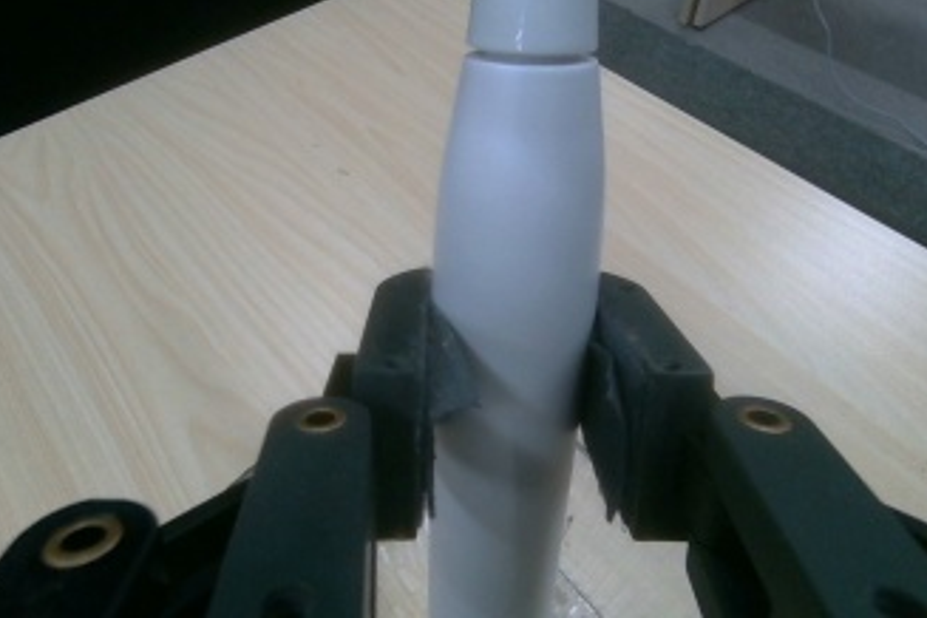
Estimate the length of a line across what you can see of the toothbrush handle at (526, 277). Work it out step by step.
Real span ≈ 2.4 cm
Edge pixels: (432, 272), (599, 282)
Apparent span = √((599 - 432)² + (282 - 272)²) = 167 px
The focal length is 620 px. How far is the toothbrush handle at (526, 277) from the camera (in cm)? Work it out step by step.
Distance = focal length · real span / apparent span = 620 · 2.4 / 167 = 8.9 cm
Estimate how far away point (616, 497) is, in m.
0.080
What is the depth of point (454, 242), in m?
0.085
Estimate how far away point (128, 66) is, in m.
0.519
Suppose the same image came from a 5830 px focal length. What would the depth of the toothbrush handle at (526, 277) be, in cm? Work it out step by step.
Distance = focal length · real span / apparent span = 5830 · 2.4 / 167 = 83.8 cm
